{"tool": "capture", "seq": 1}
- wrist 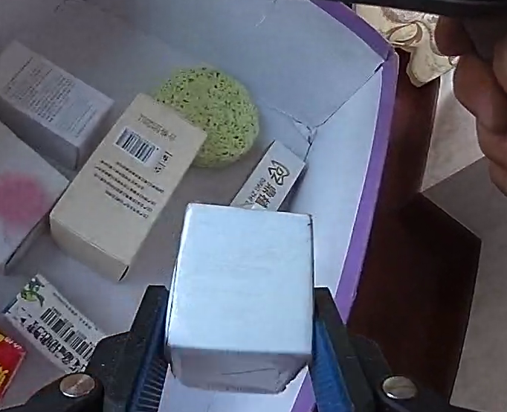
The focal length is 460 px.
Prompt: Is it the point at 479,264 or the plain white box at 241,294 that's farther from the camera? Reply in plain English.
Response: Between the point at 479,264 and the plain white box at 241,294, the more distant from the lens is the point at 479,264.

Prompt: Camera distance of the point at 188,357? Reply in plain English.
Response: Judging by eye, the point at 188,357 is 102 mm from the camera.

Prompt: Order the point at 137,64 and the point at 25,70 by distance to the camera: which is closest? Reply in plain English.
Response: In the depth comparison of the point at 137,64 and the point at 25,70, the closer one is the point at 25,70.

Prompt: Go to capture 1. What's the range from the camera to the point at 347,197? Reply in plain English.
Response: The photo places the point at 347,197 at a depth of 260 mm.

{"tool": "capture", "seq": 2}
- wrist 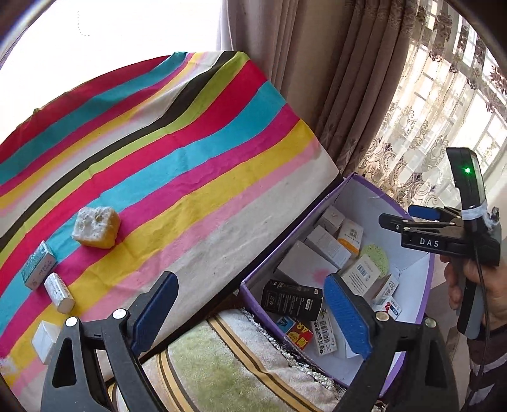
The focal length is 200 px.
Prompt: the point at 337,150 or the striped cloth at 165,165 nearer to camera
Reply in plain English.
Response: Of the two, the point at 337,150 and the striped cloth at 165,165, the one nearest the camera is the striped cloth at 165,165.

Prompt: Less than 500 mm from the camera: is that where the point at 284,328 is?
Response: yes

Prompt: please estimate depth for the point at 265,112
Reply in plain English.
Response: The distance between the camera and the point at 265,112 comes out to 350 mm.

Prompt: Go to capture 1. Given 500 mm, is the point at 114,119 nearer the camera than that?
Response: yes

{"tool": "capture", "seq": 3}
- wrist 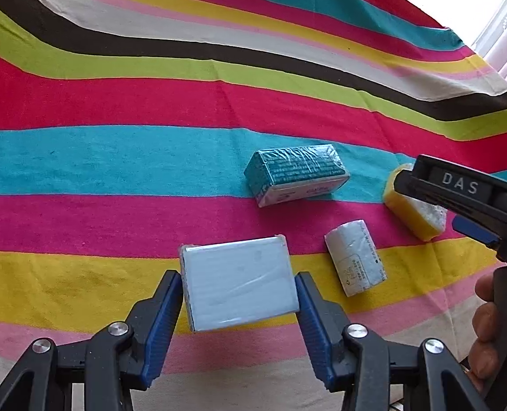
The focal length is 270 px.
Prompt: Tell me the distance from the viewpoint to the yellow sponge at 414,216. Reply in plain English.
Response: The yellow sponge at 414,216 has a depth from the camera of 205 mm.

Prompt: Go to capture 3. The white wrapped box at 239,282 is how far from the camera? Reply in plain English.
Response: The camera is separated from the white wrapped box at 239,282 by 102 mm.

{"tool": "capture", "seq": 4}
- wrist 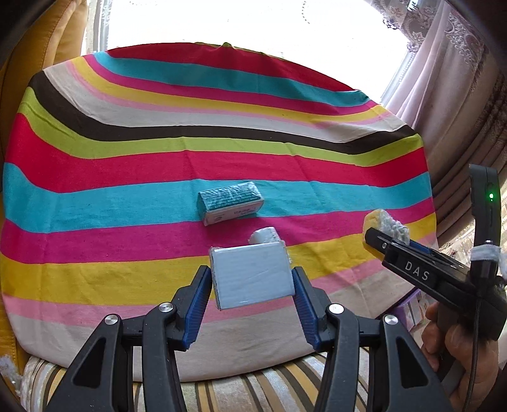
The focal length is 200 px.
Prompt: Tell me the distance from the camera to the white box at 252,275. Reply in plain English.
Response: The white box at 252,275 has a depth from the camera of 101 mm.

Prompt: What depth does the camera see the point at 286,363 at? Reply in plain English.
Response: The distance between the lens and the point at 286,363 is 155 mm.

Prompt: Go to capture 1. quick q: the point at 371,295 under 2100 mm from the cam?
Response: yes

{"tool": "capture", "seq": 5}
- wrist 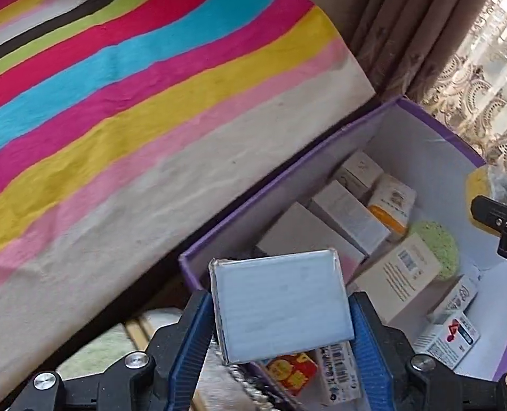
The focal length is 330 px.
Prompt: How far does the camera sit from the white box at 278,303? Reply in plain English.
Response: The photo places the white box at 278,303 at a depth of 102 mm.

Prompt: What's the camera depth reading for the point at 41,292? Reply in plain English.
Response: The point at 41,292 is at a depth of 170 mm.

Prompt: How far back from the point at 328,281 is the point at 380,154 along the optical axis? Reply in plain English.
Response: The depth of the point at 380,154 exceeds that of the point at 328,281 by 286 mm.

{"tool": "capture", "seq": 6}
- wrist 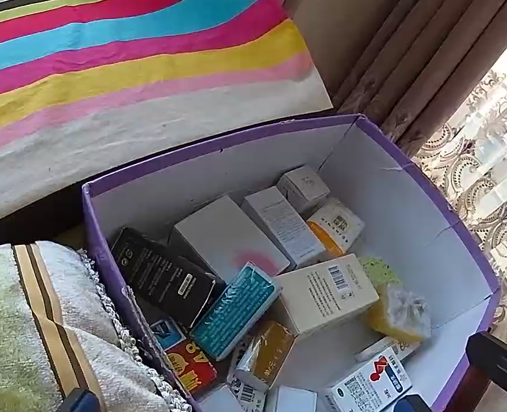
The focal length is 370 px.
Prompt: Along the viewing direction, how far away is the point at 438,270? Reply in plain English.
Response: In camera coordinates, the point at 438,270 has a depth of 358 mm.

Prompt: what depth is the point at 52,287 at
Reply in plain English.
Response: Seen from the camera, the point at 52,287 lies at a depth of 136 mm.

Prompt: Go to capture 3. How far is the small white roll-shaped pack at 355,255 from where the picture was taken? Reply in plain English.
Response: The small white roll-shaped pack at 355,255 sits 160 mm from the camera.

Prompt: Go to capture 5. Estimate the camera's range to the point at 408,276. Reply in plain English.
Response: The camera is separated from the point at 408,276 by 281 mm.

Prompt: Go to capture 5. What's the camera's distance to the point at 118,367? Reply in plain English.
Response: The range from the camera to the point at 118,367 is 72 mm.

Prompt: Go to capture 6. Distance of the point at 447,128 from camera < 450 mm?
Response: no

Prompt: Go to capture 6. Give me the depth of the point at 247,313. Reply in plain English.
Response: Relative to the camera, the point at 247,313 sits at a depth of 247 mm.

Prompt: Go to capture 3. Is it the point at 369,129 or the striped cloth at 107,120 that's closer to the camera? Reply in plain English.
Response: Comparing the point at 369,129 with the striped cloth at 107,120, the nearer to the camera is the striped cloth at 107,120.

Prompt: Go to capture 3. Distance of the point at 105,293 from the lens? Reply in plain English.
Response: The range from the camera to the point at 105,293 is 131 mm.

